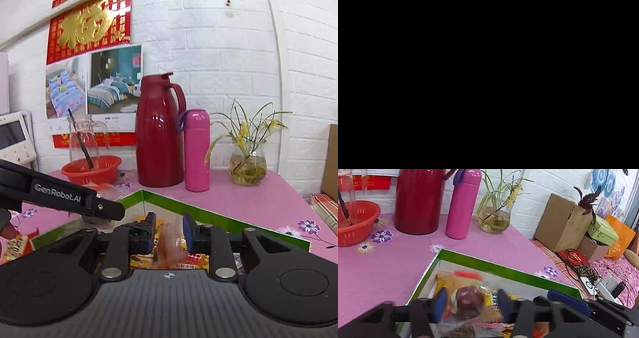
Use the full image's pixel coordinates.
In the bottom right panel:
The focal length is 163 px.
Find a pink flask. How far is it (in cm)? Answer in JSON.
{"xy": [463, 202], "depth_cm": 38.8}
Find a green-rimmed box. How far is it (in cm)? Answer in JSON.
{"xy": [509, 270], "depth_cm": 26.8}
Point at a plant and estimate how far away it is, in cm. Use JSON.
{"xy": [496, 218], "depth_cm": 50.9}
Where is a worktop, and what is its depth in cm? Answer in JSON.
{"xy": [358, 275], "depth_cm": 25.3}
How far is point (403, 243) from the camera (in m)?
0.371
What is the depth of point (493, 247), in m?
0.456
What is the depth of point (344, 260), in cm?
26.9
